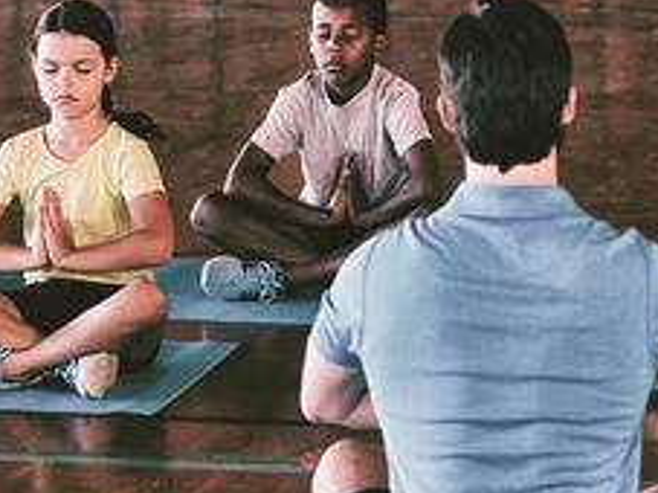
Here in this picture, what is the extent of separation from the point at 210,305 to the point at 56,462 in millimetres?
1122

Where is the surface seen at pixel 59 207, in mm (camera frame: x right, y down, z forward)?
(-508, -74, 5140)

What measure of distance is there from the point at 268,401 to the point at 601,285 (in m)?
1.89

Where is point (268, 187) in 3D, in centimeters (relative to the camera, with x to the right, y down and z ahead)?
(-13, -13, 584)

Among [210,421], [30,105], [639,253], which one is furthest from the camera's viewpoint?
[30,105]

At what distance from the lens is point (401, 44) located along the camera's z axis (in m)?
9.15

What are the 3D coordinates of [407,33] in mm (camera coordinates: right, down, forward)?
(271, -738, 9374)

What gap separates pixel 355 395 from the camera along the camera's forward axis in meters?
3.54

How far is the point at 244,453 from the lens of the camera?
4.78 m

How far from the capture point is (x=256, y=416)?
501cm

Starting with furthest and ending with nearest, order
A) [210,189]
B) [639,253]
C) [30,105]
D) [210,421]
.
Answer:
[30,105], [210,189], [210,421], [639,253]

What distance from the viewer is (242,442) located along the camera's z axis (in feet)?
15.9

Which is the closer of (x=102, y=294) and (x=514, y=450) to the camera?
(x=514, y=450)

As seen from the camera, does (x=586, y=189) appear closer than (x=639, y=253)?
No

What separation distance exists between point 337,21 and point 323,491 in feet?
6.44

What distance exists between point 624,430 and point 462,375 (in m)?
0.21

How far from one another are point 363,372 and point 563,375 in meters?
0.31

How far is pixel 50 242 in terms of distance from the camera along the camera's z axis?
500cm

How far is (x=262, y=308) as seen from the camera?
228 inches

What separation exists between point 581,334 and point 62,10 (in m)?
2.03

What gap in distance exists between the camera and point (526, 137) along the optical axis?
3.25 metres

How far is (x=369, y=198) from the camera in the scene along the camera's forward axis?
5.84 meters
